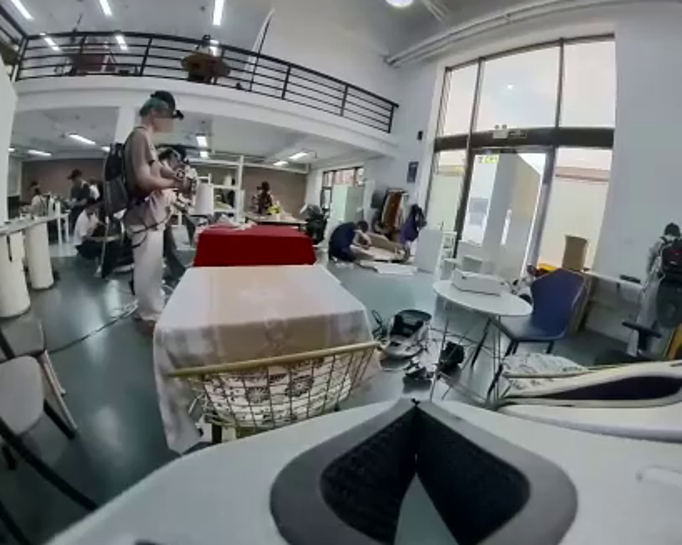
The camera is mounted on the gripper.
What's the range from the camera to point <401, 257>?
471 cm.

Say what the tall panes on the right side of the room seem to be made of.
They seem to be made of glass.

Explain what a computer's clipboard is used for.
A clipboard temporarily holds copied or cut data so that it can be pasted elsewhere.

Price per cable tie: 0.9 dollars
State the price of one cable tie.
One cable tie costs 0.9 dollars.

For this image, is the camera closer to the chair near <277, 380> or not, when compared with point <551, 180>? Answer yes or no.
Yes.

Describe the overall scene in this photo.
This is a wide, distorted view of a busy, high-ceilinged indoor space with a railed upper level and tall windows. Several people are standing or crouching around tables, and various items lie on the grey floor. Cloth-covered tables stand near the middle, with chairs on both sides.

